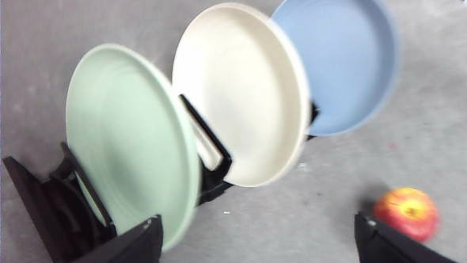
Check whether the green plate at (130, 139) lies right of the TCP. no
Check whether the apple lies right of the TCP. yes
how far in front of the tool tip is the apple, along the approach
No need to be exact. 10 in from the fingertips.
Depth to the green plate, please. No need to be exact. I'd estimate 15 in.
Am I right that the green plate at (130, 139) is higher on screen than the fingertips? Yes.
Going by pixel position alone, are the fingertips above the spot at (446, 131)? No.
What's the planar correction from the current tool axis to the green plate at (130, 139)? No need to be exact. It's 5 in to the left and 2 in down.
